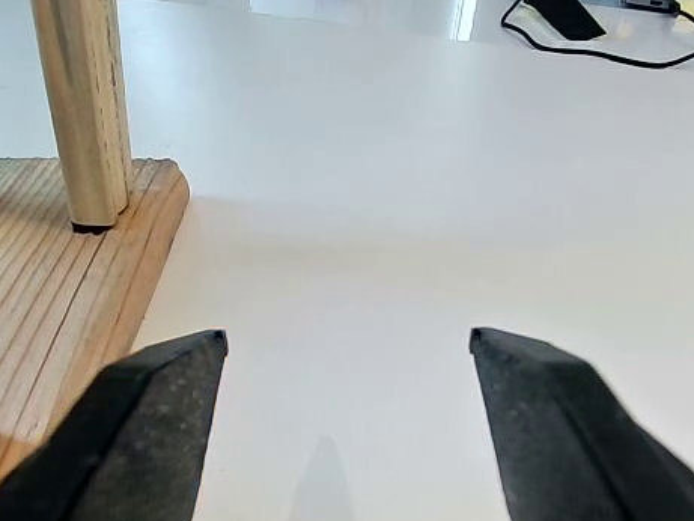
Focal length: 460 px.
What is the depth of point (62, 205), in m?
0.235
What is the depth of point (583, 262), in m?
0.237
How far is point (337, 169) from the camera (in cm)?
29.3
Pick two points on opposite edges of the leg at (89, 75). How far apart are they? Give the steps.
Physical size ≈ 3.0 cm
Endpoints: (46, 80), (120, 72)
Size in the image = sqrt((120 - 46)^2 + (80 - 72)^2) = 74 px
